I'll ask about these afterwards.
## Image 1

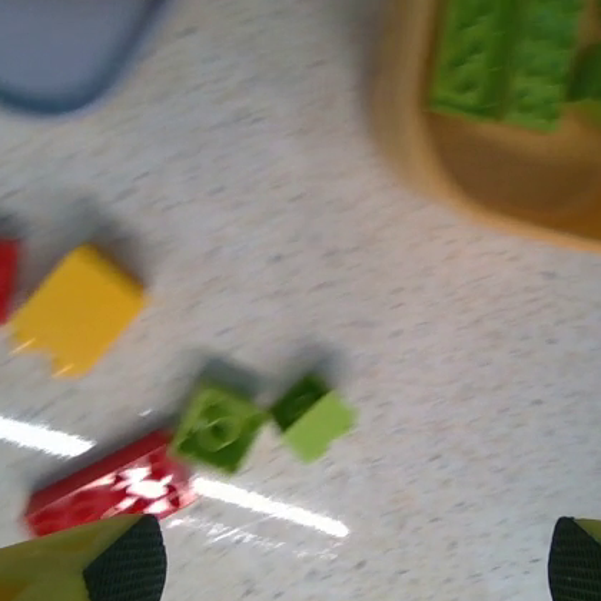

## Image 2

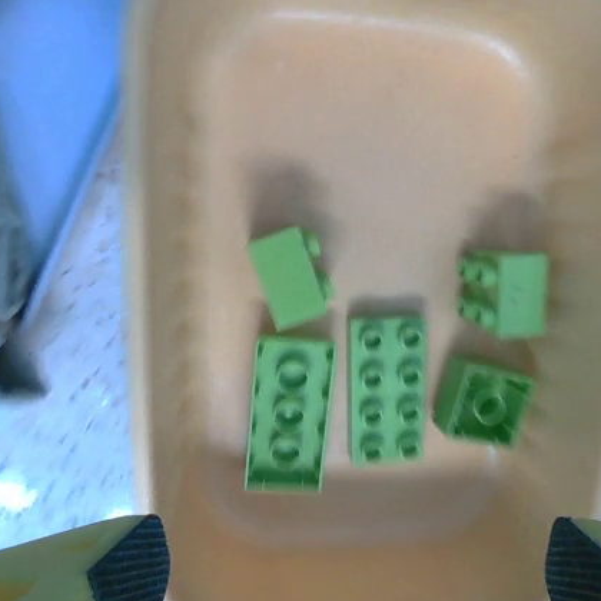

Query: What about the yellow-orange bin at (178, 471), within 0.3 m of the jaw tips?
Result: yes
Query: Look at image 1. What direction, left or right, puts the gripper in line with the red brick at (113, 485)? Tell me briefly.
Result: From what I can see, left.
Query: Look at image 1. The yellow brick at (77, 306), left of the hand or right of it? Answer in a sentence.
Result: I'm going with left.
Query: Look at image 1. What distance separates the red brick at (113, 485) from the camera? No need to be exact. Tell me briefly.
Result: Looks like 0.23 m.
